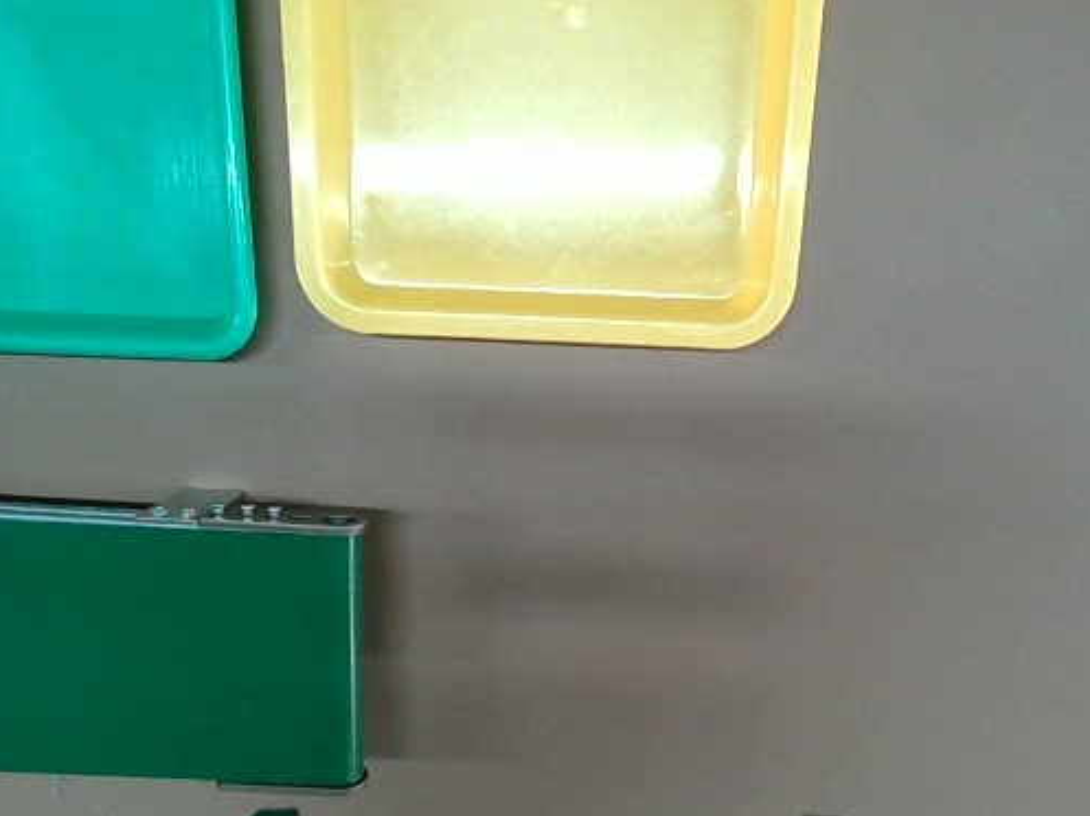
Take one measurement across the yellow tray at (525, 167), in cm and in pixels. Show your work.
Actual span ~ 26.5 cm
Edges: (292, 173), (805, 173)
Span in pixels = 805 - 292 = 513 px
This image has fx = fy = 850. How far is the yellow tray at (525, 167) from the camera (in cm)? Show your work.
Depth = focal length * actual span / span in pixels = 850 * 26.5 / 513 = 43.9 cm
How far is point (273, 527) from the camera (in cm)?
43.8
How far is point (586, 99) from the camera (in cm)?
44.8
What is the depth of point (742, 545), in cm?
52.1
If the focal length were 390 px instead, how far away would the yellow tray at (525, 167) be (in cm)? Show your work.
Depth = focal length * actual span / span in pixels = 390 * 26.5 / 513 = 20.1 cm
